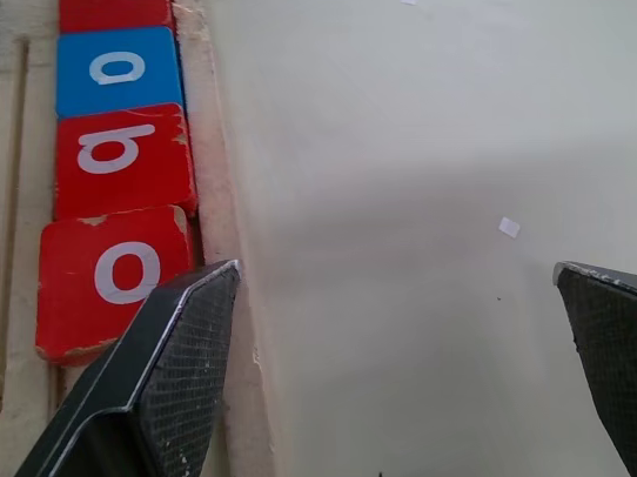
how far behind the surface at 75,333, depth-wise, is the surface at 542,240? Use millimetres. Around 34 mm.
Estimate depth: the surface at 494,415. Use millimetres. Around 99 mm.
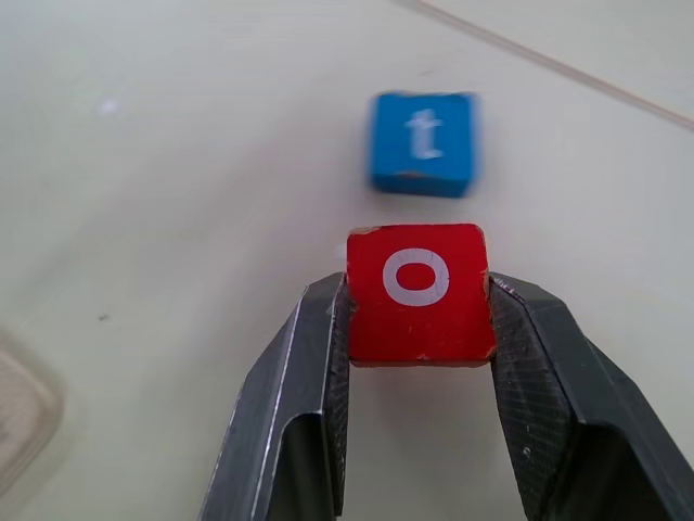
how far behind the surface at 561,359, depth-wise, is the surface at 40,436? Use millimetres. Around 35 mm.
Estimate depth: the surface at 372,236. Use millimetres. Around 103 mm.
